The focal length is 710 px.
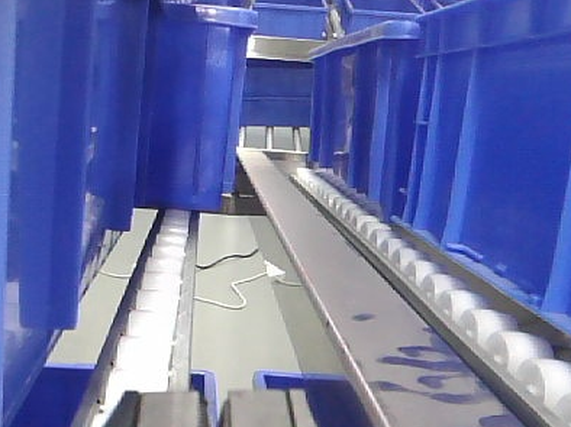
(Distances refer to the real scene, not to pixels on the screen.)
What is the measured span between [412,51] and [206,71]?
0.580 feet

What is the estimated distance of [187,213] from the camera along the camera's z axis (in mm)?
613

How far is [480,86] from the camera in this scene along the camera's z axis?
0.468 meters

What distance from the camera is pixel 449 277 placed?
477 mm

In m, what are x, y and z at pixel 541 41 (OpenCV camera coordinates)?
(0.132, -0.090, 0.395)

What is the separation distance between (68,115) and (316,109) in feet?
2.828

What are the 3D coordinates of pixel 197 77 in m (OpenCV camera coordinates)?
(-0.072, -0.112, 0.583)

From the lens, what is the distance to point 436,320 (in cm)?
43.1

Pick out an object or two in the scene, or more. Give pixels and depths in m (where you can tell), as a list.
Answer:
- roller track [477,337]: 0.396 m
- white cable [238,280]

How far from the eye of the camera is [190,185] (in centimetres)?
60.8

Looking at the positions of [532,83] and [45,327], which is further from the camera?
[532,83]

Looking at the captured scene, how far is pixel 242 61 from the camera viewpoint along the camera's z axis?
60.0 centimetres

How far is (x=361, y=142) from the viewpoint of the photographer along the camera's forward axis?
2.585 feet

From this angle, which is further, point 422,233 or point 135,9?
point 422,233

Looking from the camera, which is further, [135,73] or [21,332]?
[135,73]

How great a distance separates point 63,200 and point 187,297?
210 millimetres

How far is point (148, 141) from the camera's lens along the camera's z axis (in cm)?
57.8

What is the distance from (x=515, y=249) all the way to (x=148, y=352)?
0.710ft
